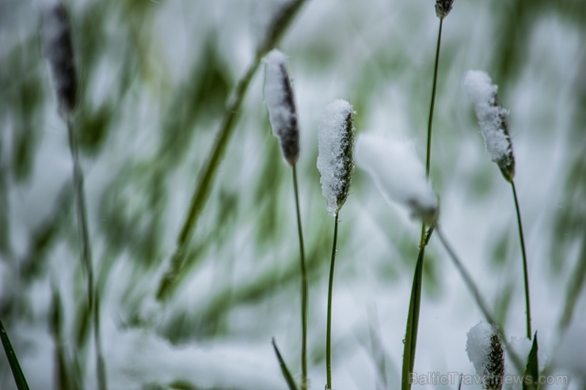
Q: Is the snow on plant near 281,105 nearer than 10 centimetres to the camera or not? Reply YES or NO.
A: NO
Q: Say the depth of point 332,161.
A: Approx. 26.5 centimetres
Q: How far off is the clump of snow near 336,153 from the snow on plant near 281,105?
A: Approx. 2.8 centimetres
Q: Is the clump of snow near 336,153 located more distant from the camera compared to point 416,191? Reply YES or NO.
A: YES
